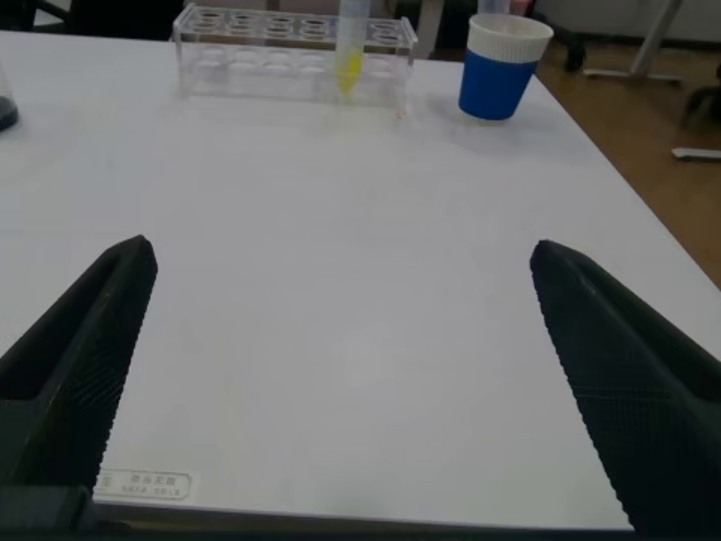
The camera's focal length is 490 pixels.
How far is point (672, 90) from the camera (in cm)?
261.3
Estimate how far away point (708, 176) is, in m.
1.950
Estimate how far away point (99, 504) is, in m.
0.215
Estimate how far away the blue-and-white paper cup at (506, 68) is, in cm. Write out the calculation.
Real size ≈ 6.3 cm
Opposite edges: (466, 62), (533, 72)
Size in pixels = √((533 − 466)² + (72 − 62)²) = 68 px
Distance = focal length × real size ÷ size in pixels = 490 × 6.3 ÷ 68 = 45.4 cm
